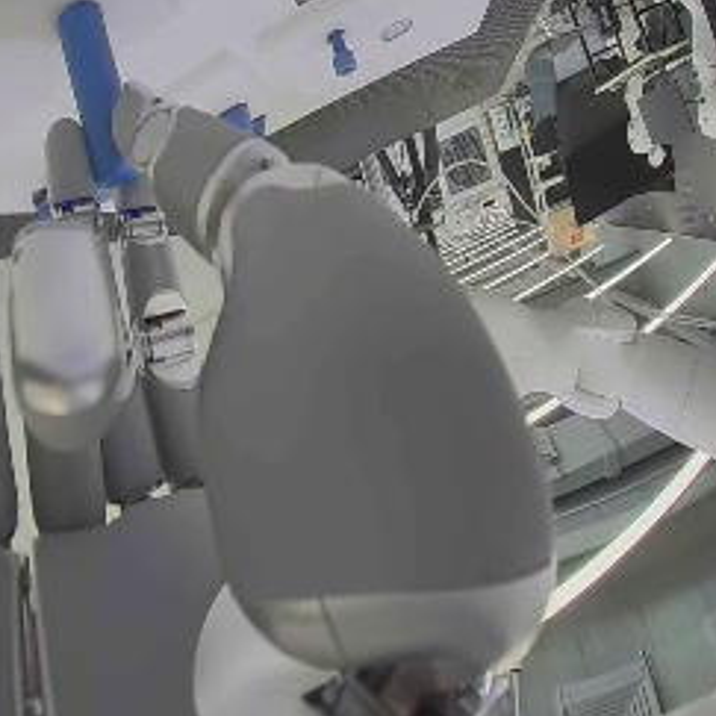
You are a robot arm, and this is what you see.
Question: Can you tell how far the peg at pixel (92, 86) is from the camera?
A. 25 millimetres
B. 60 millimetres
C. 38 millimetres
D. 93 millimetres
Answer: D

Question: camera distance: point (411, 1) less than point (564, 154)?
A. No
B. Yes
Answer: B

Question: I want to know how far point (405, 7) is from the camera.
A. 200 millimetres
B. 326 millimetres
Answer: A

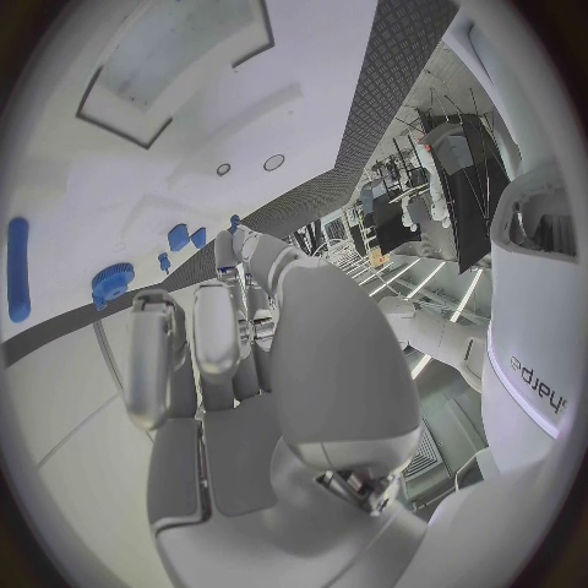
Question: Can you tell how far point (159, 261) is from the camera?
A. 50 millimetres
B. 77 millimetres
C. 117 millimetres
D. 178 millimetres
Answer: D

Question: camera distance: point (321, 194) less than point (395, 190)?
A. No
B. Yes
Answer: B

Question: I want to know how far point (415, 221) is from the camera.
A. 1774 millimetres
B. 2725 millimetres
Answer: A

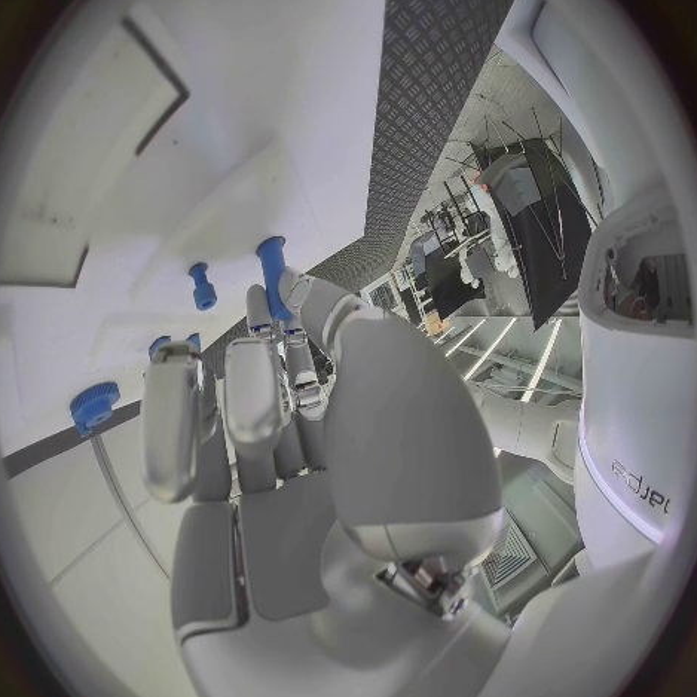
Question: Can you tell how far point (424, 168) is from the camera?
A. 147 millimetres
B. 76 millimetres
Answer: A

Question: camera distance: point (494, 409) less than point (373, 174)?
A. No
B. Yes
Answer: A

Question: I want to know how far point (393, 204) is from the camera.
A. 375 millimetres
B. 189 millimetres
C. 96 millimetres
D. 48 millimetres
Answer: B

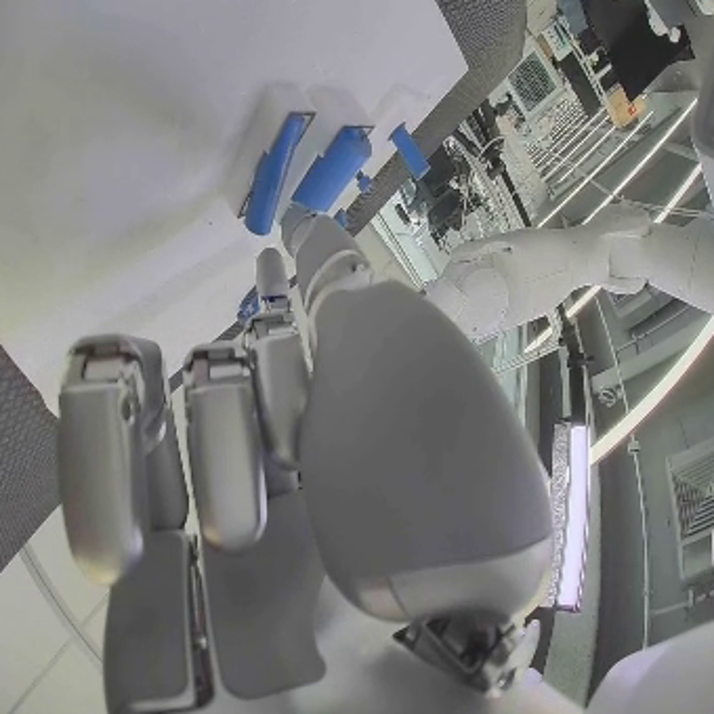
Question: Can you tell how far point (198, 112) is from the camera?
A. 12 millimetres
B. 38 millimetres
C. 21 millimetres
D. 68 millimetres
Answer: D

Question: I want to know how far point (227, 118) is from the camera.
A. 81 millimetres
B. 211 millimetres
C. 131 millimetres
Answer: A

